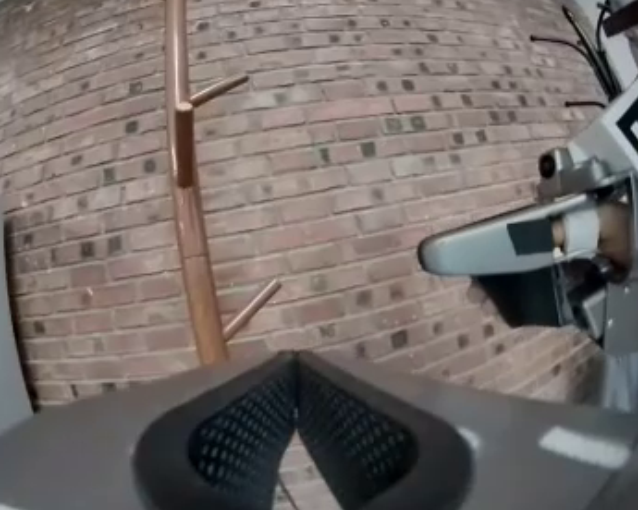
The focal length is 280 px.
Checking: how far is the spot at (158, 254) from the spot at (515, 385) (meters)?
1.012 meters.

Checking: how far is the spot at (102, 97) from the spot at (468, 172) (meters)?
1.018 meters.

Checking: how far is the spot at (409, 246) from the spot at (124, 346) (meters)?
0.712 meters.

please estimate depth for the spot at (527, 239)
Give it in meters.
0.131 meters.

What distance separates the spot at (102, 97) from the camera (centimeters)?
54.4 centimeters.

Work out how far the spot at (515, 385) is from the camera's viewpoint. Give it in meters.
0.698 meters.

